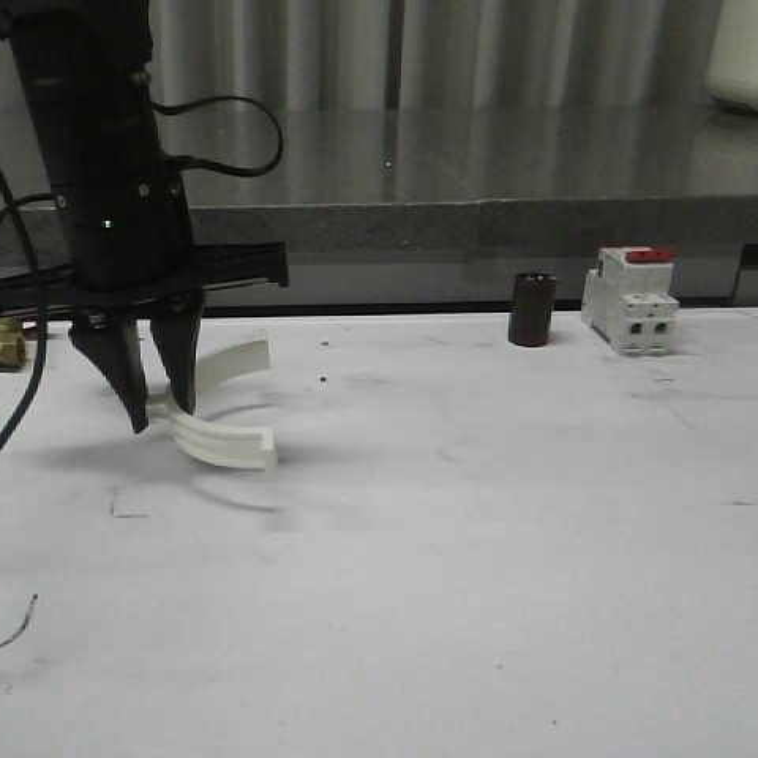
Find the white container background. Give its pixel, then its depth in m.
(746, 63), 1.014 m
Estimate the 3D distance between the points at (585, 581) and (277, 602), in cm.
13.9
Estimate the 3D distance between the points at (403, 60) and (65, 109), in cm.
97.0
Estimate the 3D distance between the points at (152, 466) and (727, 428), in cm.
34.9
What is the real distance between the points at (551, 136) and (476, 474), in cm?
97.1
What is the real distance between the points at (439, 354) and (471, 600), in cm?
27.1
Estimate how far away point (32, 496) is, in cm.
42.1
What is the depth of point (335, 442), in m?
0.47
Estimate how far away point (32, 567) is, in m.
0.37
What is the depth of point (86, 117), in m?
0.34
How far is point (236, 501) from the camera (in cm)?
41.6
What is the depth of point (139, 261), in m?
0.38
